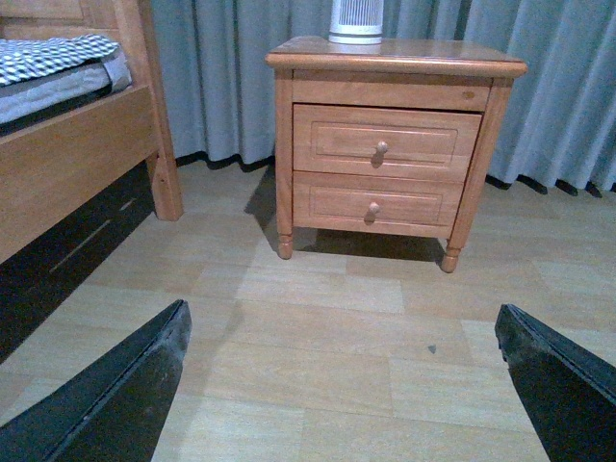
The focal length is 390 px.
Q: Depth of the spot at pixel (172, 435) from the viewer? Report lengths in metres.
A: 0.573
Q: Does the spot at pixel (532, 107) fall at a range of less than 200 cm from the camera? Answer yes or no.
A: Yes
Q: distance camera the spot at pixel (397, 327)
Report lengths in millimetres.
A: 771
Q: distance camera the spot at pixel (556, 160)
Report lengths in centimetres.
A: 125.3
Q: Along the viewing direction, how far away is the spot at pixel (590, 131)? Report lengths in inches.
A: 46.4
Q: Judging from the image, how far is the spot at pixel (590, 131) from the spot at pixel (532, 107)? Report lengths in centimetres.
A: 21.2
